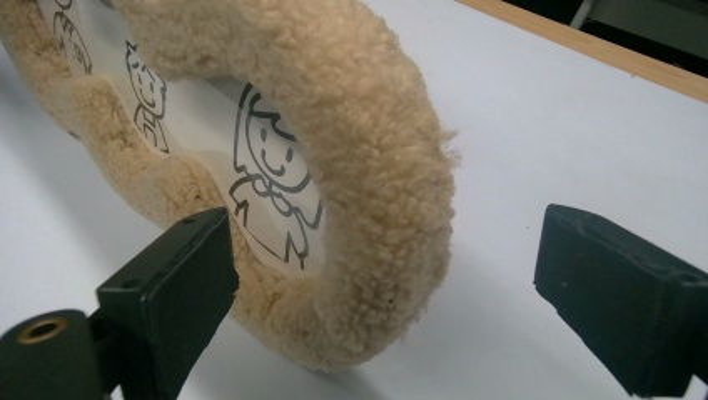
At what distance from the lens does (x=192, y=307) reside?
7.2cm

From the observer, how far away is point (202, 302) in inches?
3.00

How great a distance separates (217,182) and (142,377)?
0.102m

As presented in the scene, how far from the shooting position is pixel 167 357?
63 millimetres

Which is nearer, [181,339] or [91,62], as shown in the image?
[181,339]

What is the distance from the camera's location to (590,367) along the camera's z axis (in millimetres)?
160

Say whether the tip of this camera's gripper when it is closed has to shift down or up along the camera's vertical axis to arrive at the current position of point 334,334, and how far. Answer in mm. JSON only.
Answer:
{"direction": "down", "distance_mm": 30}

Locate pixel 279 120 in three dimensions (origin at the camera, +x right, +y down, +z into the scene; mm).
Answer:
(-24, -26, 118)

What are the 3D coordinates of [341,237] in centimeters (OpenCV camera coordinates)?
(-0.3, 0.9, 8.5)

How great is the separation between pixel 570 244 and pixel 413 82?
0.051 meters

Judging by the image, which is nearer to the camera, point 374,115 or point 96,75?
point 374,115

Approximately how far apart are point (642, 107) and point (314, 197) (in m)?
0.312

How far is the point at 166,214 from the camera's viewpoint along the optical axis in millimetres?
149

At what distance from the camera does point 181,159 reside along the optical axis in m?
0.156

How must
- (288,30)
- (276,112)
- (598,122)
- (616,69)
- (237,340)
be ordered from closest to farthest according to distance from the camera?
(288,30), (276,112), (237,340), (598,122), (616,69)

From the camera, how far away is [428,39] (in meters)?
0.322

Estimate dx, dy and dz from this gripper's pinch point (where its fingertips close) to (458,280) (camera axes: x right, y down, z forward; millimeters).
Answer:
(43, 34, 68)

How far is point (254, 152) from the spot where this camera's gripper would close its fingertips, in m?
0.054

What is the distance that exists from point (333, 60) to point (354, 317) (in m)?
0.062

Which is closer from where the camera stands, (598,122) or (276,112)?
(276,112)

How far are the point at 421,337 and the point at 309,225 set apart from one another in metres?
0.077

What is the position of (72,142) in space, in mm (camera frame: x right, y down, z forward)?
(-162, -33, 208)

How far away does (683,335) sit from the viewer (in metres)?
0.061

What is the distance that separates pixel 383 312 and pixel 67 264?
0.157 m

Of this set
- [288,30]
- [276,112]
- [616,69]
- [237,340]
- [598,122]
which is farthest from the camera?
[616,69]

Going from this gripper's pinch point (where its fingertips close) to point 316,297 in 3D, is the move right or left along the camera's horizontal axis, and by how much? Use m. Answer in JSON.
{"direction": "left", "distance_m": 0.020}

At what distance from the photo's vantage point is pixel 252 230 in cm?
15.0
